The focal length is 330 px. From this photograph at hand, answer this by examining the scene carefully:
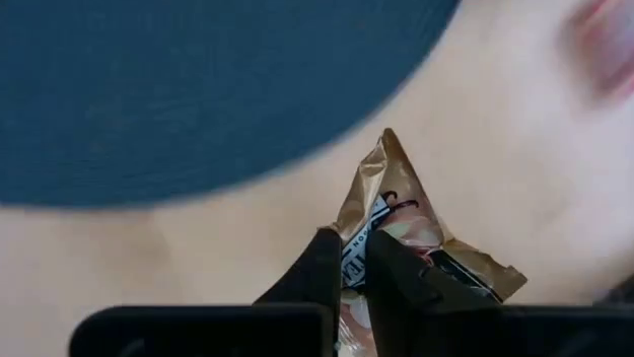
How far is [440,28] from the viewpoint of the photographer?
185 millimetres

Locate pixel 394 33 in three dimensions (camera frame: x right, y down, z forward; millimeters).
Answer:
(41, -77, 176)

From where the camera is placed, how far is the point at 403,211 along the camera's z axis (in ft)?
0.295

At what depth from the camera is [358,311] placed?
9.5 centimetres

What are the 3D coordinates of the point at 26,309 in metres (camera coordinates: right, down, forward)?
(-0.111, 0.050, 0.125)

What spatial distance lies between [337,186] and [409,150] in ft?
0.155

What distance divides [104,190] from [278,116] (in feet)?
0.261

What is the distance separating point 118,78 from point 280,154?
7.4 cm

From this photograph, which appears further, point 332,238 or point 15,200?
point 15,200

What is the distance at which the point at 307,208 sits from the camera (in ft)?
0.534

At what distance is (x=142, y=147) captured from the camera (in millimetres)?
137

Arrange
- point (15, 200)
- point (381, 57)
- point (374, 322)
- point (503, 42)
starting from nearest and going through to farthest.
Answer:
point (374, 322) → point (15, 200) → point (381, 57) → point (503, 42)

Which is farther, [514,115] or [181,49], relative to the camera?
[514,115]

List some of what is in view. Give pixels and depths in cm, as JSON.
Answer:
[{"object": "crumpled gold-tan sachet", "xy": [393, 214], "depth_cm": 9.0}]

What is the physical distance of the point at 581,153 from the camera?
0.751 feet

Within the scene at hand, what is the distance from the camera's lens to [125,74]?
134mm

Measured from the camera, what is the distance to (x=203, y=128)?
14.5cm

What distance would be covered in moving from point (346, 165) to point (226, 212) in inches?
2.50
